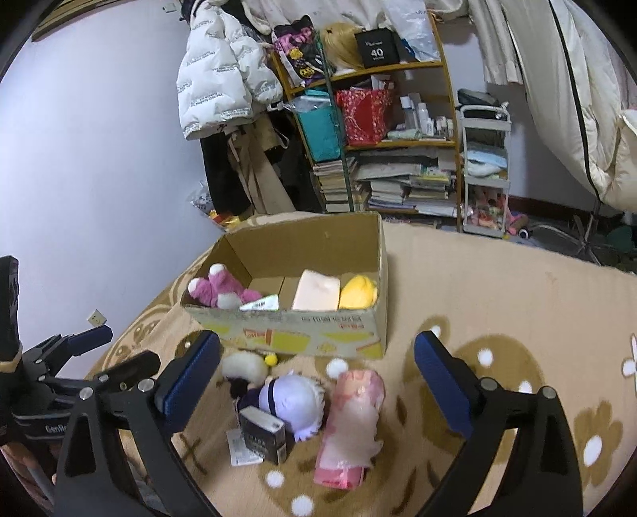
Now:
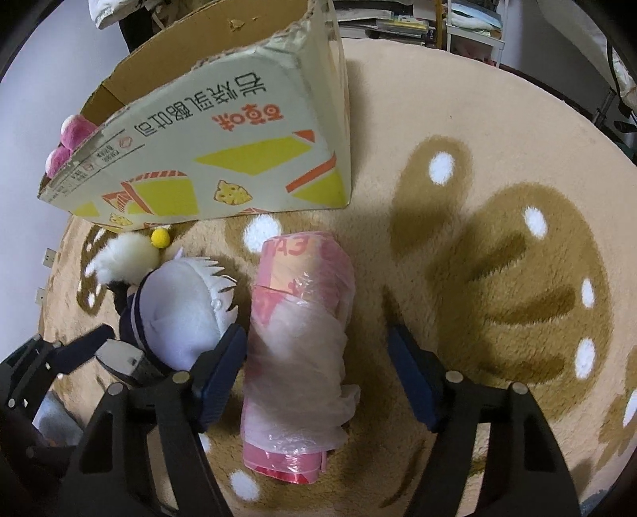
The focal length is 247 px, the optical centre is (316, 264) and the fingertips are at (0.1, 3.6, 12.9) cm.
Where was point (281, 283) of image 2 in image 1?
[349, 391]
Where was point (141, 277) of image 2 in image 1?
[260, 380]
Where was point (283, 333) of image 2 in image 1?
[349, 413]
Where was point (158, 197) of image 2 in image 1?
[283, 341]
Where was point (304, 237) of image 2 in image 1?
[362, 372]
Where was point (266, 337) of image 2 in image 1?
[339, 414]
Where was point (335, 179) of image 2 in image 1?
[379, 348]
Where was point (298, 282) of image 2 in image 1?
[358, 391]
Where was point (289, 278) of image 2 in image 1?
[354, 389]
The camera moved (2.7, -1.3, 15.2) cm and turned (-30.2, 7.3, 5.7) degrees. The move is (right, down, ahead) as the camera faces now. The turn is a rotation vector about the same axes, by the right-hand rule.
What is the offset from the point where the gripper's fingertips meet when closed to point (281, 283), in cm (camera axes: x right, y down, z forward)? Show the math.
Match in image 1: (349, 391)
Lens distortion: too large to triangulate
Depth ≈ 12.1 cm
Right of the camera = (x - centre x) · depth / focal length = (281 - 316) · 12.1 / 247 = -1.7 cm
Down from the camera = (y - centre y) · depth / focal length = (283 - 264) · 12.1 / 247 = 0.9 cm
From the fingertips = (right, down, depth) - fingertips = (-1.7, 0.9, 12.1) - (0.1, 3.6, 12.9) = (-1.8, -2.7, -0.8) cm
Is that point where the fingertips would close? no
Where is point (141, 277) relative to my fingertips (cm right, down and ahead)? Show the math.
Match in image 1: (260, 380)
Lens distortion: too large to triangulate
Depth ≈ 14.4 cm
Right of the camera ≈ -12.7 cm
Down from the camera ≈ 1.0 cm
From the fingertips = (right, down, depth) - fingertips = (-12.7, 1.0, 14.4) - (0.1, 3.6, 12.9) = (-12.8, -2.6, 1.5) cm
Is that point where the fingertips would close? no
